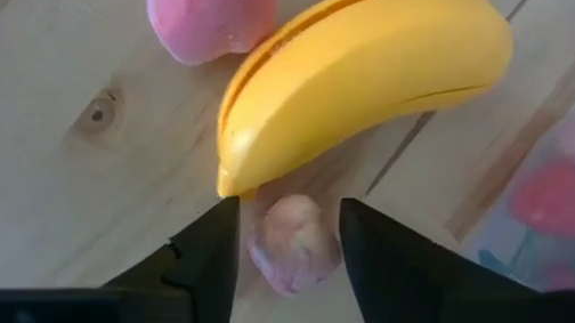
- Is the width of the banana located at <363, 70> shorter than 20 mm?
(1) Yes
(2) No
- 2
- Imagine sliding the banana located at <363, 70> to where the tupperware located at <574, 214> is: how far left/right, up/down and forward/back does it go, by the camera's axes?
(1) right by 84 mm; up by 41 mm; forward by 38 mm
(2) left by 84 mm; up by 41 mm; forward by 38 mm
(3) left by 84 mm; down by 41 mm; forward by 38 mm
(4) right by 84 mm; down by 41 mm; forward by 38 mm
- 4
